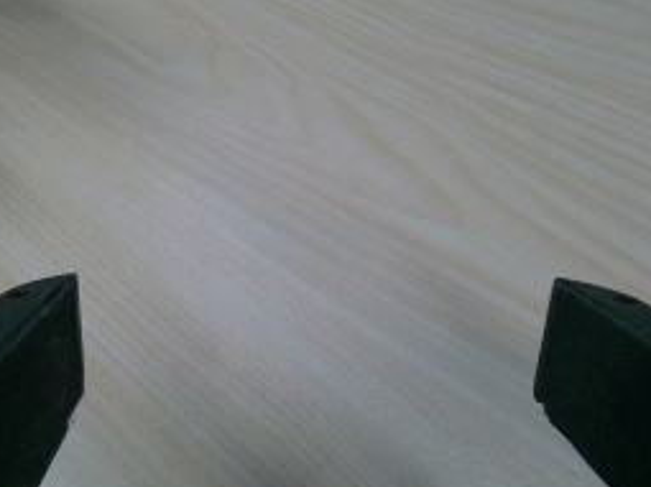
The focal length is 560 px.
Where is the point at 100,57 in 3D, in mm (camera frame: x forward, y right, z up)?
(210, -88, 73)

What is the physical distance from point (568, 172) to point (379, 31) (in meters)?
0.090

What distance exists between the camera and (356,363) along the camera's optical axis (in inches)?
5.82

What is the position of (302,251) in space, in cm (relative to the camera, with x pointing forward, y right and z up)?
(16.6, -0.7, -0.2)

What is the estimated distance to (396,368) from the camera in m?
0.148

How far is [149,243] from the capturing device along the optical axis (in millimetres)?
164

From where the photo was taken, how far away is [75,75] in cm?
20.4

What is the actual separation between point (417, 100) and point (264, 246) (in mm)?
82

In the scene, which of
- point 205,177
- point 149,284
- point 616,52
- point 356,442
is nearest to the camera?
point 356,442

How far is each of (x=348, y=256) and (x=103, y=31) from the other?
0.142 metres

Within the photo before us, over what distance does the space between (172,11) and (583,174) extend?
16.8 centimetres

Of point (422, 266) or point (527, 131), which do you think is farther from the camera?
point (527, 131)

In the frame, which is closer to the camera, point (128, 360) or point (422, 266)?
point (128, 360)

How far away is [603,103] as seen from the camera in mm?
208

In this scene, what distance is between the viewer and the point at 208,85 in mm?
204

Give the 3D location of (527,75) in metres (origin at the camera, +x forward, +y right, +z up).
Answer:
(0.214, 0.072, 0.061)

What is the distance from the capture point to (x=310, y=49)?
0.218 m

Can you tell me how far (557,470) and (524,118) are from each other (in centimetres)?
11.7

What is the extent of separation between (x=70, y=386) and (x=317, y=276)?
86mm

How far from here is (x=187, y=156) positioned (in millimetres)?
184

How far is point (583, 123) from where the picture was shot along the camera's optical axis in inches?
7.95

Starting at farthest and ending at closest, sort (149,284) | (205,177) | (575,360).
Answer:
(205,177)
(149,284)
(575,360)
